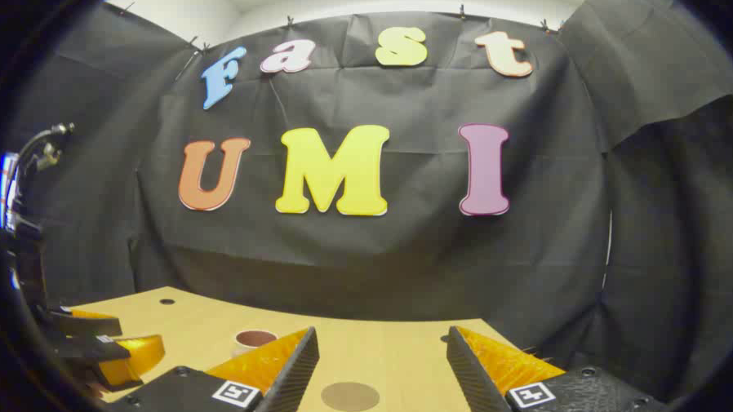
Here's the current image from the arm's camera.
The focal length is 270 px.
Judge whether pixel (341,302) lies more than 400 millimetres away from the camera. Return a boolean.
true
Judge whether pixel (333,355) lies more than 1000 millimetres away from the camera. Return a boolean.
false
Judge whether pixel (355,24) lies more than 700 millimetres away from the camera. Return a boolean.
true
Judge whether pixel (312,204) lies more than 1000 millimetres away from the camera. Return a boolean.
false
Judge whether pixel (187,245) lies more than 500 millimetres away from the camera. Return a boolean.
true
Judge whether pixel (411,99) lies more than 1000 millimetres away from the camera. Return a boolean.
false
